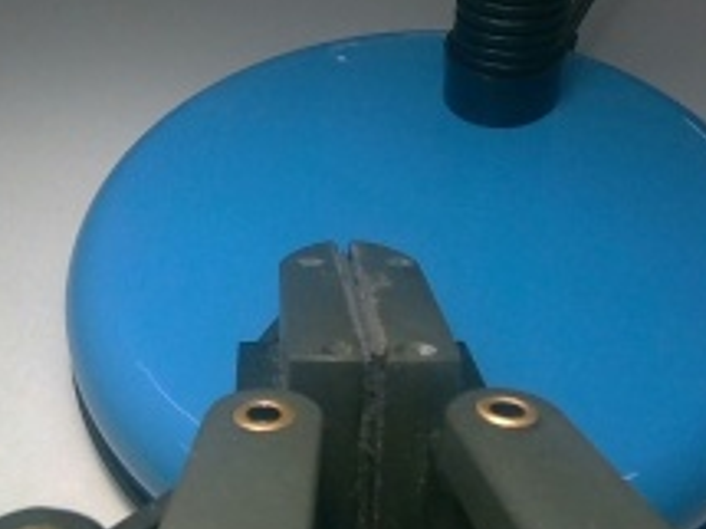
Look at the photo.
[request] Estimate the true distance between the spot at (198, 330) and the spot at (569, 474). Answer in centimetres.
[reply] Around 7.3 cm, point to point.
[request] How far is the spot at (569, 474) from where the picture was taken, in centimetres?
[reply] 6.3 cm.
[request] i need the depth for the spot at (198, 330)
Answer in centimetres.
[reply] That's 12.0 cm.
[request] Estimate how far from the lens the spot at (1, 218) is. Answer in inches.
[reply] Maybe 6.9 in.
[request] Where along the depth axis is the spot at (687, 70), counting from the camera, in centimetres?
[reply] The depth is 20.8 cm.
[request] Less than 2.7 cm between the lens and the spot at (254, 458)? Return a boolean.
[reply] false
